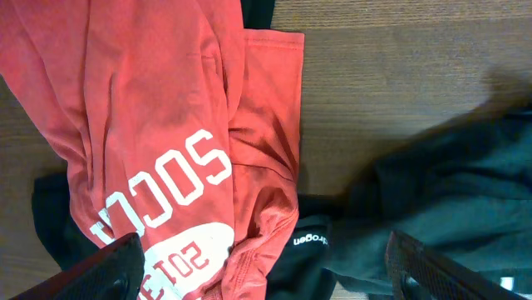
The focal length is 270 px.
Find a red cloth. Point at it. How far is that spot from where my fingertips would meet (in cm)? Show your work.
Where the fingertips would meet: at (263, 246), depth ≈ 9.5 cm
Red cloth: at (155, 90), depth ≈ 23.5 cm
Ahead = object depth − fingertip depth = 23.5 − 9.5 = 14.0 cm
Right of the fingertips ≈ -9.6 cm
Down from the fingertips ≈ -8.6 cm
Total distance = √(ahead² + right² + down²) = √(14.0² + (-9.6)² + (-8.6)²) = 19.0 cm
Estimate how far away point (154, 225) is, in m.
0.253
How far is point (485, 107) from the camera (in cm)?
25.6
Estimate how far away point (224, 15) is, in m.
0.234
